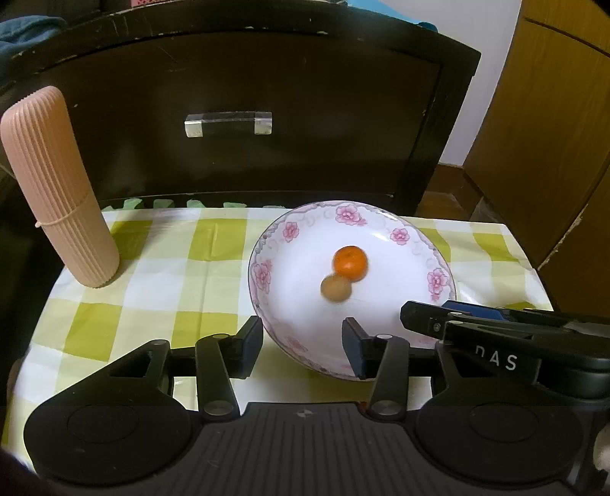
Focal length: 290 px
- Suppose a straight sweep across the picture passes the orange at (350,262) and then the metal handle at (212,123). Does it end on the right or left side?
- left
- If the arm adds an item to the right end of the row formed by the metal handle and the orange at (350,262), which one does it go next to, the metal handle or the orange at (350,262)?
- the orange
